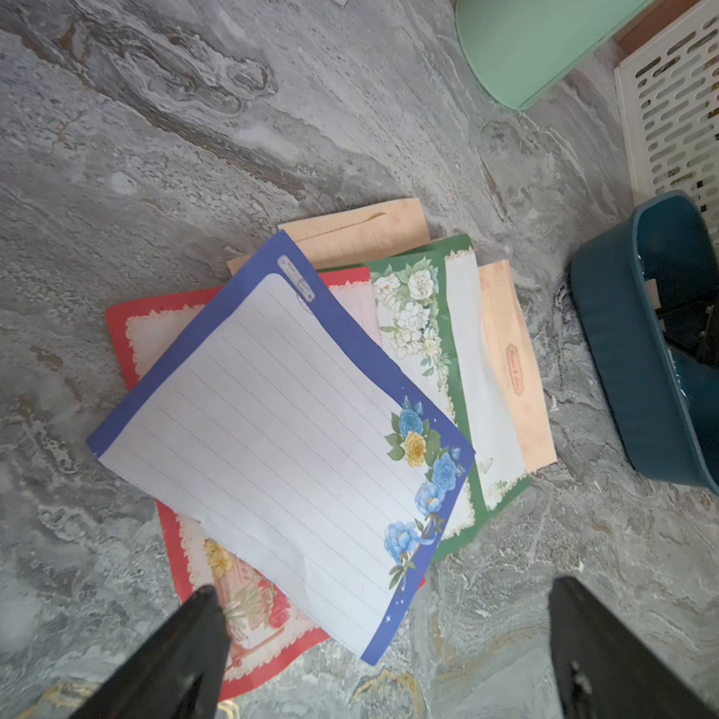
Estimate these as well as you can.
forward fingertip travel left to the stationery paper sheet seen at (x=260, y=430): 9.7 cm
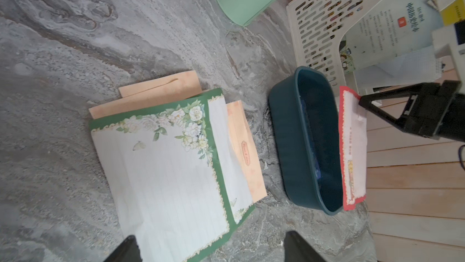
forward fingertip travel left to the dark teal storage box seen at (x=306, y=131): 20.0 cm
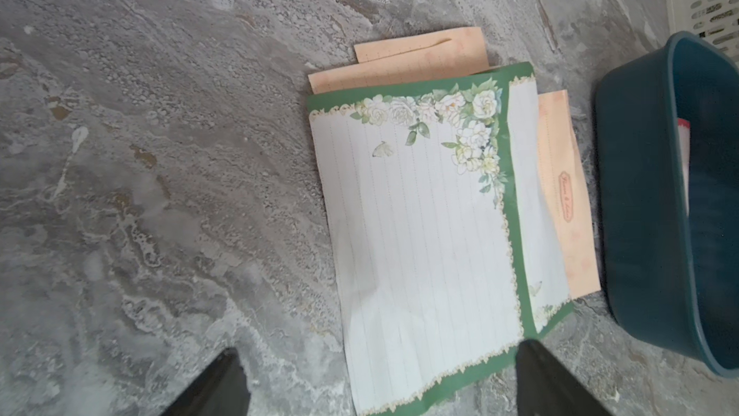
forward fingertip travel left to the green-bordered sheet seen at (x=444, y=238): 9.9 cm
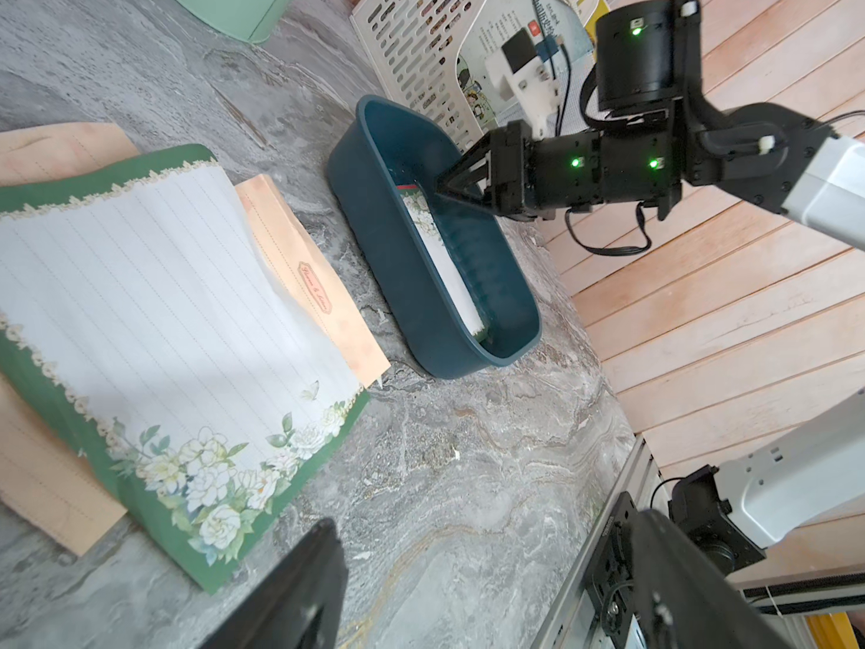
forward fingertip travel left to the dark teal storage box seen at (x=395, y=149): 35.9 cm
